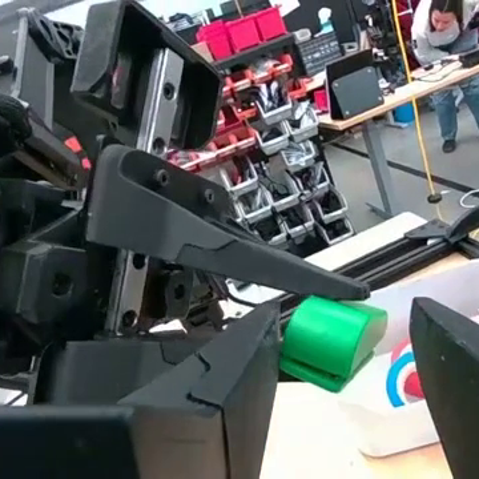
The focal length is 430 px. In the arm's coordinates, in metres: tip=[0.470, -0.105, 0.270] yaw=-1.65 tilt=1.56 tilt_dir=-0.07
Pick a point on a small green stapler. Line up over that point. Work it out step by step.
Small green stapler: pixel (329, 338)
Where the gripper would land: (344, 316)
Error right in the image ≈ -0.003 m
Error up in the image ≈ -0.010 m
Image right, in the arm's axes = (cos(yaw), sin(yaw)) = (cos(-1.65), sin(-1.65)) = (-0.079, -0.997)
Image up, in the arm's axes = (-sin(yaw), cos(yaw)) = (0.997, -0.079)
Move = error right × image right + error up × image up = -0.003 × (-0.079, -0.997) + (-0.010) × (0.997, -0.079) = (-0.010, 0.004) m
Target = tip + move = (0.470, -0.105) + (-0.010, 0.004) = (0.460, -0.101) m
Length of the move = √((-0.010)² + 0.004²) = 0.011 m
Lined up before moving (within 0.02 m)? 0.011 < 0.02, so yes
